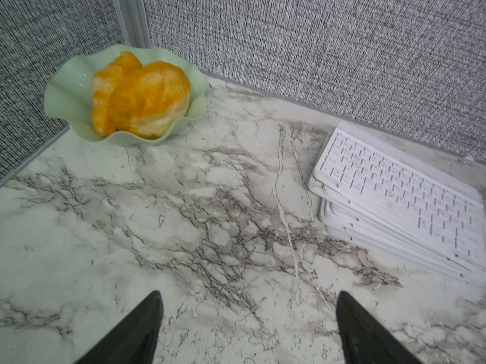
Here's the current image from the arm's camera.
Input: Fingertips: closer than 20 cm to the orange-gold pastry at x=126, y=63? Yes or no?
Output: No
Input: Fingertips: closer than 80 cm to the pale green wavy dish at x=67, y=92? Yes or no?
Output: Yes
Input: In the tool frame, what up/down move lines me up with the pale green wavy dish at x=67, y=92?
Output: Up 6.6 cm
